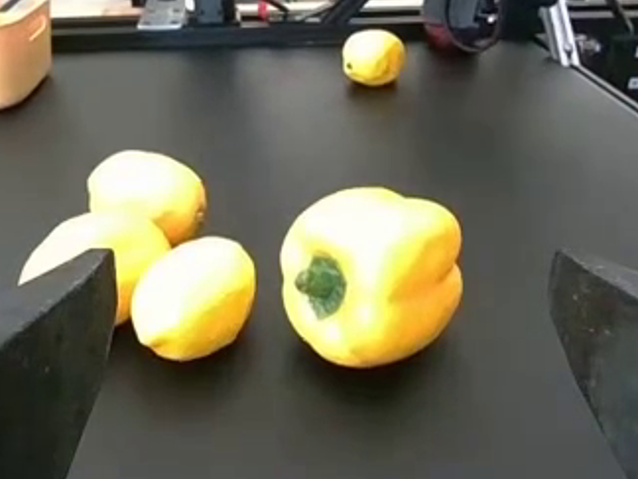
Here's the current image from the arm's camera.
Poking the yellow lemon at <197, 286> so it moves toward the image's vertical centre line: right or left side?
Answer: left
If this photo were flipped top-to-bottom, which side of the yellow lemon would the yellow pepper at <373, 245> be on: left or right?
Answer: right
